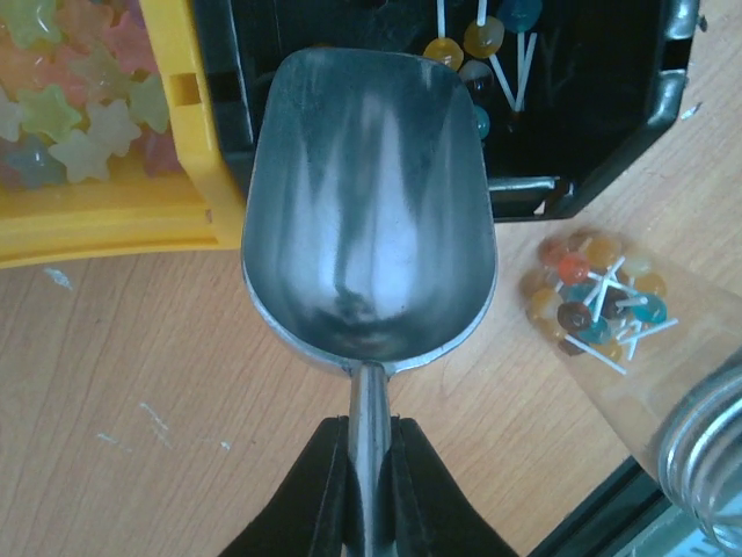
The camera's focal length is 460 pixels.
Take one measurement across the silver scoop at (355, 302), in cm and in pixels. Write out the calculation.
Actual size ~ 5.1 cm
Endpoints: (253, 302), (490, 302)
Size in pixels = 490 - 253 = 237 px
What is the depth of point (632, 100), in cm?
12.1
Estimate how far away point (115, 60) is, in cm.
16.4
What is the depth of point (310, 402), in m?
0.242
